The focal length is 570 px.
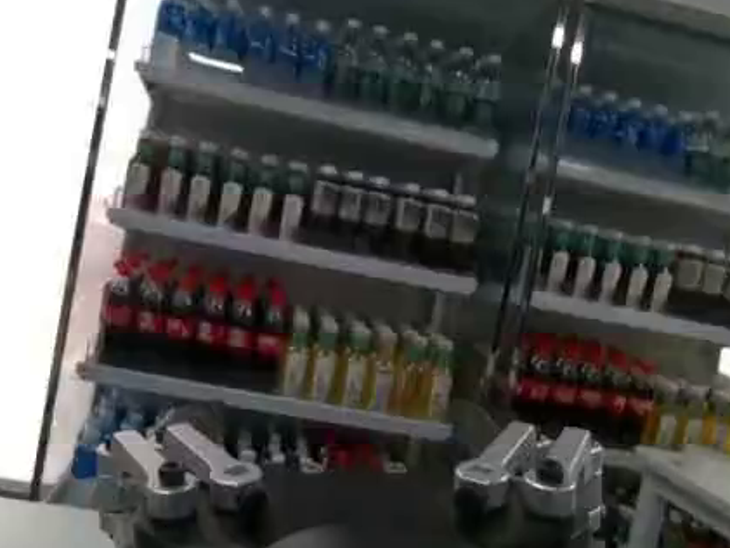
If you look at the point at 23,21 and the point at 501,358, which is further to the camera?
the point at 23,21

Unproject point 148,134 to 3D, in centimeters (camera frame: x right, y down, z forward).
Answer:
(-50.7, -32.6, 128.9)

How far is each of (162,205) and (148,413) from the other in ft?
1.79

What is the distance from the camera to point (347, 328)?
1408 mm

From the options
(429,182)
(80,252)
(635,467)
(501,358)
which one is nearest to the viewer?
(80,252)

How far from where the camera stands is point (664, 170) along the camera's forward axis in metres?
1.61

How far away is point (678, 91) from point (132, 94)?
1.50 metres

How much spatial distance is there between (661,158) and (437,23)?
0.70m

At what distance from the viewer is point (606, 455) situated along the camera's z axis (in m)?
1.50

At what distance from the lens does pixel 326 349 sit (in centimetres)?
136.2

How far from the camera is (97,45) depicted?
70.27 inches

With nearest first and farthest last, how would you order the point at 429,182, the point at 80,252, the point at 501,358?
1. the point at 80,252
2. the point at 501,358
3. the point at 429,182

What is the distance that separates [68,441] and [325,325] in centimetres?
71.7

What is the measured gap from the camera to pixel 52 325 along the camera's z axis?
1798 mm

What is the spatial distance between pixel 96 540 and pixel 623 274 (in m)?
1.42

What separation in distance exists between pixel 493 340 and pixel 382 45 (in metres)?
0.76

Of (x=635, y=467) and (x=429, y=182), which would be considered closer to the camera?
(x=635, y=467)

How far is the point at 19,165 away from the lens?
175.2cm

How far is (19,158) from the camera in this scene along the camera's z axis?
175.1 cm

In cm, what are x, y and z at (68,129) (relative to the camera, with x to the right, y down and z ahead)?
(-97.1, -47.5, 177.8)

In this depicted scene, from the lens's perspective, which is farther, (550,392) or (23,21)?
(23,21)

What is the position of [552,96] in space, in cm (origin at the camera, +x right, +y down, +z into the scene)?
(41.3, -39.6, 131.6)

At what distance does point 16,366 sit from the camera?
1.78 m
